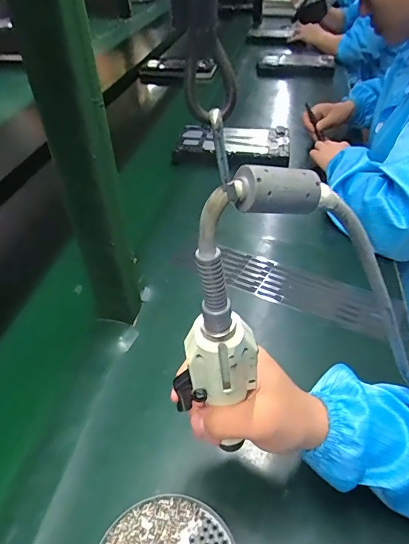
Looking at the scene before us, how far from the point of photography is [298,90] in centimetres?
150.5

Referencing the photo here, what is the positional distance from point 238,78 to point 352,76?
0.494 m

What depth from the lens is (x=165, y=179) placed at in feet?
2.980

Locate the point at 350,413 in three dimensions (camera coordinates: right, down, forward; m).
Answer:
(0.108, 0.105, 0.293)

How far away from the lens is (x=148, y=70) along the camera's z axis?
56.66 inches

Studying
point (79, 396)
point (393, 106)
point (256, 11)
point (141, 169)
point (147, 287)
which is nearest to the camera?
point (79, 396)

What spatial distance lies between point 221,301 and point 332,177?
562mm

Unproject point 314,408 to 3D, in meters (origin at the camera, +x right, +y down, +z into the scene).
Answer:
(0.082, 0.102, 0.295)

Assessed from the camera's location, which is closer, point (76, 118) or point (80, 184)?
point (76, 118)

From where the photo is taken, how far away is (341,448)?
0.289m

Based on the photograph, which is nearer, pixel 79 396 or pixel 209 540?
pixel 209 540

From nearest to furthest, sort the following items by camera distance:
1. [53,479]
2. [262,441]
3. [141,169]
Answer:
1. [262,441]
2. [53,479]
3. [141,169]

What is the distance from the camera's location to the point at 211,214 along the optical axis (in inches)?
6.66

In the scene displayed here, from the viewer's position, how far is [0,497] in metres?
0.360

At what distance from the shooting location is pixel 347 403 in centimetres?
30.0

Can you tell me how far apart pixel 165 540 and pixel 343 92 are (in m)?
1.626

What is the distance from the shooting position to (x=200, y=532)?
32.7 cm

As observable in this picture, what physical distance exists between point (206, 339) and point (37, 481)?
264 millimetres

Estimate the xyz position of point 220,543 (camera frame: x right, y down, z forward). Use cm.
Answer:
(1.3, 22.1, 32.1)

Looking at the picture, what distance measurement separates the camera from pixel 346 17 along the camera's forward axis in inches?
59.31

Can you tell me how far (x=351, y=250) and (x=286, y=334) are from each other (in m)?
0.241

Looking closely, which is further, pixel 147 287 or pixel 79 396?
pixel 147 287

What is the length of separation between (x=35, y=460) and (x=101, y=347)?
14.0 cm
